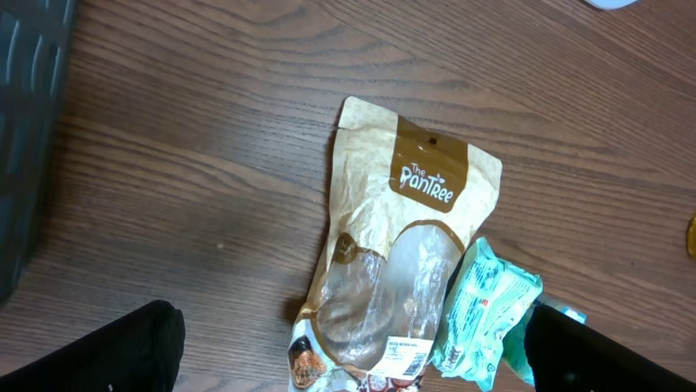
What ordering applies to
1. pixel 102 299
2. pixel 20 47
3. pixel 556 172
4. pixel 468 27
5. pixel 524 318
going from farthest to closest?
pixel 556 172 → pixel 524 318 → pixel 468 27 → pixel 102 299 → pixel 20 47

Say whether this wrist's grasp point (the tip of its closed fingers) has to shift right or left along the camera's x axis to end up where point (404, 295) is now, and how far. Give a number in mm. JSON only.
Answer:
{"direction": "right", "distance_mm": 43}

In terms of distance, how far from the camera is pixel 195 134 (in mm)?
241

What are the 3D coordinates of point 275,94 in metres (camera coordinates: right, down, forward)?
(-0.053, -0.073, 0.253)

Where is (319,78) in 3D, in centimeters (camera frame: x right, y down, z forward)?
(-2.2, -8.7, 26.1)

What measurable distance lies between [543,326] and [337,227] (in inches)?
7.15

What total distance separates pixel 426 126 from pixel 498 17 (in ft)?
0.37

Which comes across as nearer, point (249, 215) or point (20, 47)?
point (20, 47)

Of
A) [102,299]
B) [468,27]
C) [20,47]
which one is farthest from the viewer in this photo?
[468,27]

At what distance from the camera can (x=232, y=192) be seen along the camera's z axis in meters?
0.25

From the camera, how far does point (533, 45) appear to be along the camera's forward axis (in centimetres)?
31.2

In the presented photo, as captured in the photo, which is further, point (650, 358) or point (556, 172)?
point (650, 358)

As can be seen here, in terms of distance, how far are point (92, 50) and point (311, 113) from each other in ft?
0.47

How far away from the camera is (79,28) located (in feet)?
0.70

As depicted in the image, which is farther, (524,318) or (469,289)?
(524,318)

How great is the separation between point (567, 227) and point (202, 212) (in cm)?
33.8

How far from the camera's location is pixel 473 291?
11.54 inches

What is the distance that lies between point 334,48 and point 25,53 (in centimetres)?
17.6

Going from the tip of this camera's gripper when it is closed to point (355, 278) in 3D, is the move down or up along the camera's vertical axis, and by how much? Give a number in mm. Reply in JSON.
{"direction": "down", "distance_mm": 24}

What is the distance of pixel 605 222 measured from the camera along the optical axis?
1.203 feet

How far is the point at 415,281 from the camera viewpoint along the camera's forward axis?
0.28 m

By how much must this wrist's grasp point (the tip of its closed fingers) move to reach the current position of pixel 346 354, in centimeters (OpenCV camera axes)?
(-0.1, 8.1, 16.1)

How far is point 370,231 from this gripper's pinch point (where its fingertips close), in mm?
156

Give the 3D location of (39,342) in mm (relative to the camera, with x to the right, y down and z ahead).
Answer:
(-203, 95, 229)

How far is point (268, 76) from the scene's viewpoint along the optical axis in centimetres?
25.0

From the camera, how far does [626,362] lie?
0.209 ft

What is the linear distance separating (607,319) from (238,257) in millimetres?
400
